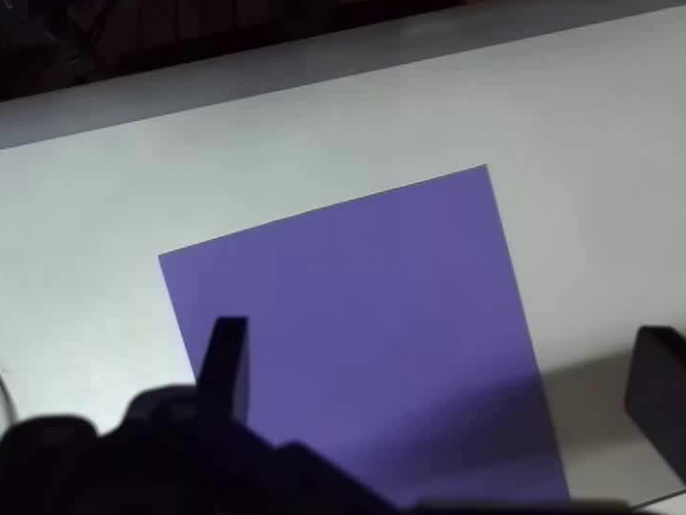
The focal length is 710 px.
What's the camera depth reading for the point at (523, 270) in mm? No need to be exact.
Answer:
About 557 mm.
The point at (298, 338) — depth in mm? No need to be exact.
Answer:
About 541 mm.
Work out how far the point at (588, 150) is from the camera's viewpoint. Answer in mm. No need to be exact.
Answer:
About 554 mm.
